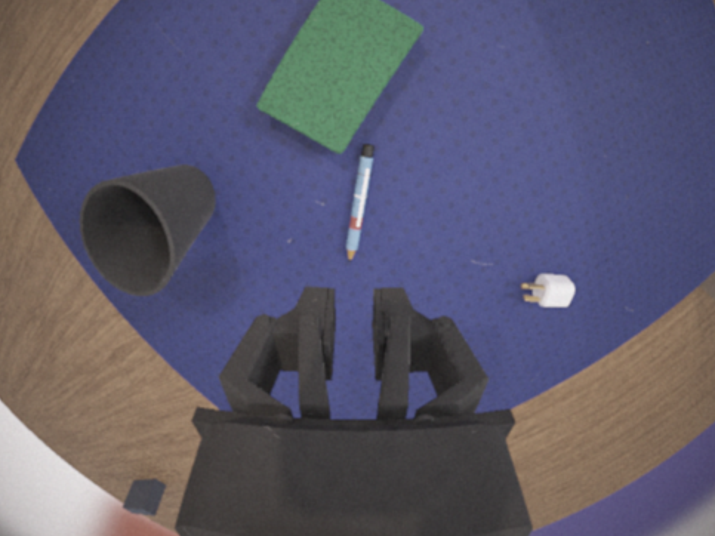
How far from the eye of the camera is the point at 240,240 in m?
0.269

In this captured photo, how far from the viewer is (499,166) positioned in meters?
0.236

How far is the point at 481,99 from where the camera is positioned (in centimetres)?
21.2

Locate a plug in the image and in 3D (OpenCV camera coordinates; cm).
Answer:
(551, 290), at (16.8, 2.2, 26.0)

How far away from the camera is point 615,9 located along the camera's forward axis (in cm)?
16.1

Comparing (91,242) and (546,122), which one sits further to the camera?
(546,122)

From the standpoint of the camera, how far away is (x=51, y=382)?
157.6 cm

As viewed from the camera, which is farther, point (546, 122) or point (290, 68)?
point (546, 122)

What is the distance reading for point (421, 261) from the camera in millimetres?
276

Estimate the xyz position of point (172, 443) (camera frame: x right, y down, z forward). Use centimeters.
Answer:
(-116.1, 111.9, 171.2)

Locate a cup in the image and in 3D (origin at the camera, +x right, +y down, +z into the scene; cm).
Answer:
(136, 230), at (-16.9, -2.7, 21.9)

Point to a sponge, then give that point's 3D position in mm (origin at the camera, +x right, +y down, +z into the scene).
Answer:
(338, 65), at (-12, -124, 181)

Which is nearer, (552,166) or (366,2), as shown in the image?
(366,2)

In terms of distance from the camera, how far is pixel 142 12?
174 millimetres

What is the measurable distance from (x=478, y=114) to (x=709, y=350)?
275.8 cm

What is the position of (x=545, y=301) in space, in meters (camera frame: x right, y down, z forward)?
(0.166, 0.031, 0.266)

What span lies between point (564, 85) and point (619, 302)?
24.7 cm

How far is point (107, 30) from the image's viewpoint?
0.177m

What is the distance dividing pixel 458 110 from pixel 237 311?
0.258 metres

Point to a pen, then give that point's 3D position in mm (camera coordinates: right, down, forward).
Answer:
[360,199], at (2, -50, 243)

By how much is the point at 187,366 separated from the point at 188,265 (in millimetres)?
140
